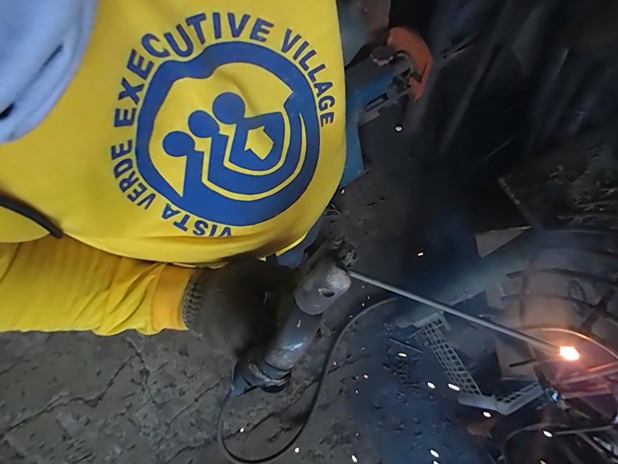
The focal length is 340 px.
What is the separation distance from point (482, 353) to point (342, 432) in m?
0.483

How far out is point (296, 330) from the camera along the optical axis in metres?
0.229

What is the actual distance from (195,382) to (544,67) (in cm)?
148.5

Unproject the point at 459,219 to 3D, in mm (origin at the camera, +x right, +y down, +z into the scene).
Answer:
(567, -47, 1276)

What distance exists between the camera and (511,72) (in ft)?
3.715

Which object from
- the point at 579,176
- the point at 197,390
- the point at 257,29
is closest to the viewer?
the point at 257,29

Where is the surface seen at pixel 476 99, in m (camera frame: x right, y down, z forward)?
(0.615, -0.486, 1.240)

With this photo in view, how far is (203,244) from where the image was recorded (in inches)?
11.30

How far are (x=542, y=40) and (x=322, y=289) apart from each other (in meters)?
1.250

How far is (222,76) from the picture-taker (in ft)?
0.661

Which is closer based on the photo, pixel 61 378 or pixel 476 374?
pixel 476 374

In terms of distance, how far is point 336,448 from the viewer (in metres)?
1.025

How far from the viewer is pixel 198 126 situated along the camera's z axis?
220 millimetres

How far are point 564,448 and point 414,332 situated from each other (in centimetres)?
45.1

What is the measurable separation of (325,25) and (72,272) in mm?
296

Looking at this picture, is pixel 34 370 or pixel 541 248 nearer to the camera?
pixel 541 248

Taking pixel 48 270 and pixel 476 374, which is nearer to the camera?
pixel 48 270

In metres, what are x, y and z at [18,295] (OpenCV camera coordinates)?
(-0.239, 0.052, 0.278)

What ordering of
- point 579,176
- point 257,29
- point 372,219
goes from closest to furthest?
point 257,29 → point 579,176 → point 372,219

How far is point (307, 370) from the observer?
1114mm

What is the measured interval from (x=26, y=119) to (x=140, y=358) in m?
1.193

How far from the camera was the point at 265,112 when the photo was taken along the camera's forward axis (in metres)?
0.237

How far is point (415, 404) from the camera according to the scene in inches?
41.74
